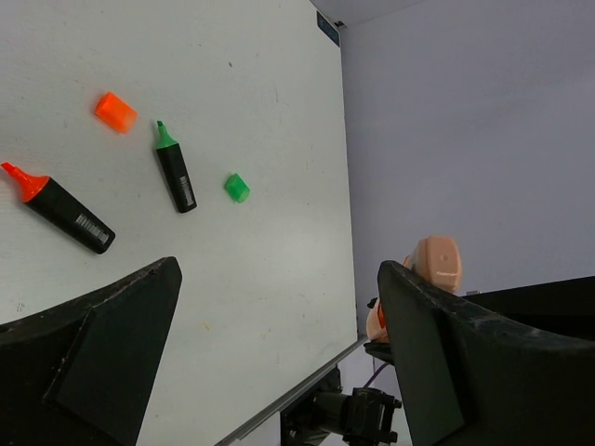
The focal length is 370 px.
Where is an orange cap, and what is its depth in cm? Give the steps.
Pixel: (112, 111)
Edge pixels: (108, 123), (124, 103)
Apparent size = sqrt((124 - 108)^2 + (123 - 103)^2) = 26 px
Physical size ≈ 2.5 cm
Depth = focal length * physical size / apparent size = 370 * 2.5 / 26 = 35.6 cm
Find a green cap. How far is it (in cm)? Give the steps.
Pixel: (236, 188)
Edge pixels: (228, 178), (245, 199)
Apparent size = sqrt((245 - 228)^2 + (199 - 178)^2) = 27 px
Physical size ≈ 3.6 cm
Depth = focal length * physical size / apparent size = 370 * 3.6 / 27 = 49.3 cm
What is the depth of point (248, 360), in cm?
49.4
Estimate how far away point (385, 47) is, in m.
0.831
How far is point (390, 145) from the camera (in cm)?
83.1
